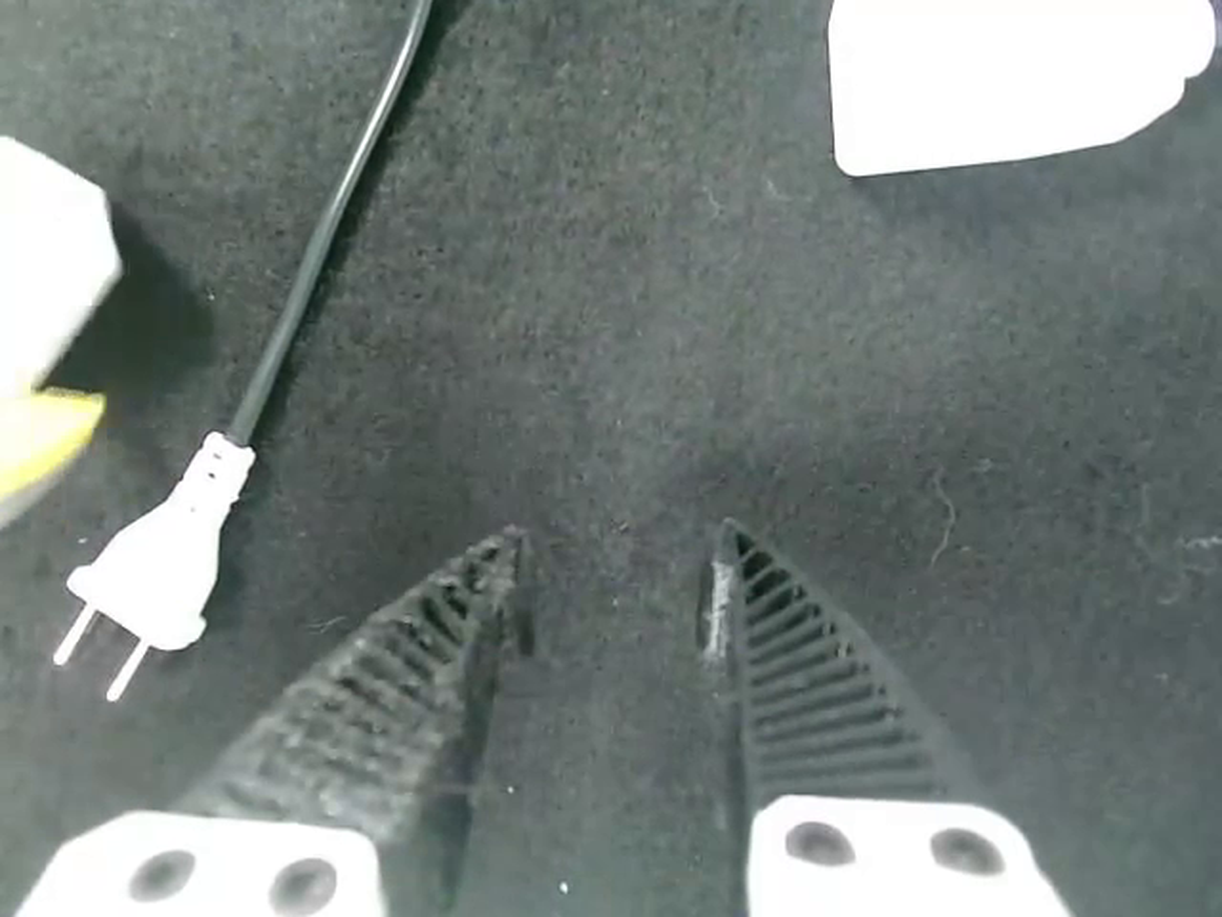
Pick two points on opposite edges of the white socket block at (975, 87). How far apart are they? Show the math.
Real size ≈ 5.7 cm
Opposite edges: (831, 87), (1182, 87)
Size in the image = 1182 - 831 = 351 px
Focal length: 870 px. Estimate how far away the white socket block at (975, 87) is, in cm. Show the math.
Distance = focal length · real size / size in the image = 870 · 5.7 / 351 = 14.1 cm
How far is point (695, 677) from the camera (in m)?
0.158
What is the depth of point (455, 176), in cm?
15.8
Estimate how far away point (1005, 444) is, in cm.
14.9
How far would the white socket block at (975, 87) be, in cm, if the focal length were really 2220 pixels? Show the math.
Distance = focal length · real size / size in the image = 2220 · 5.7 / 351 = 36.1 cm
